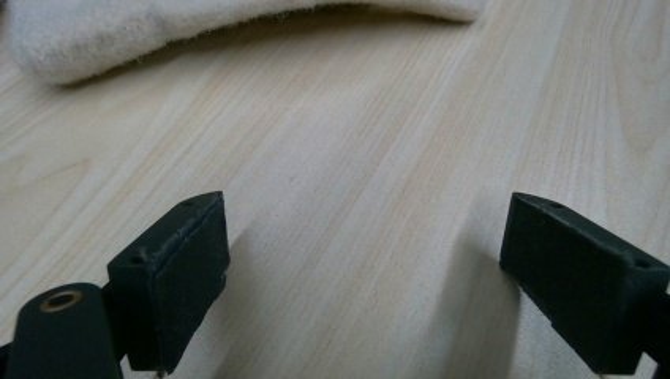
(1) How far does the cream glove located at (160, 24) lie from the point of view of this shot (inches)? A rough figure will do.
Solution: About 5 in from the camera.
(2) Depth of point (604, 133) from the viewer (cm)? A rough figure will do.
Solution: Looks like 12 cm.
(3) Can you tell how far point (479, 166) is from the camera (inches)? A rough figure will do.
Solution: It's 5 in away.
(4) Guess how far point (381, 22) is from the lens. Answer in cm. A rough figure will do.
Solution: I'd estimate 15 cm.
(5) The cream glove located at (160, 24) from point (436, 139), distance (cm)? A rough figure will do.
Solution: 11 cm
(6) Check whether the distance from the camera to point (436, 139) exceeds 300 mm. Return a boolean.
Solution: false
